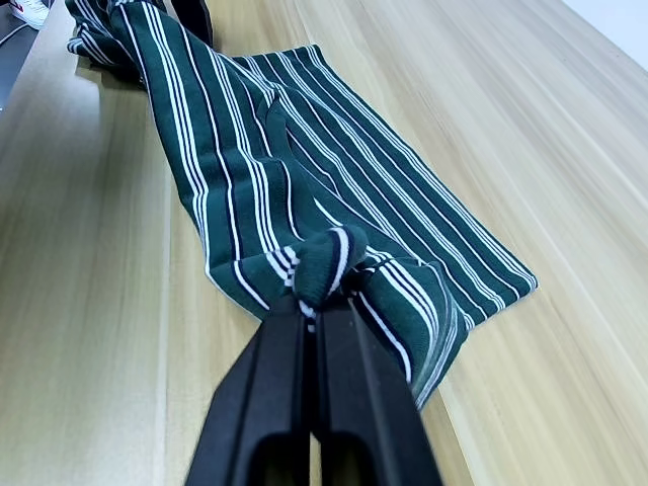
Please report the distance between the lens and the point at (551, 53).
It's about 46.0 centimetres away.
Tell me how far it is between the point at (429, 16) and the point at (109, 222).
~49.4 centimetres
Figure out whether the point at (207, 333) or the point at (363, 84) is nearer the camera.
The point at (207, 333) is in front.
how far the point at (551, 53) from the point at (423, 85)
Close to 30.2 centimetres.
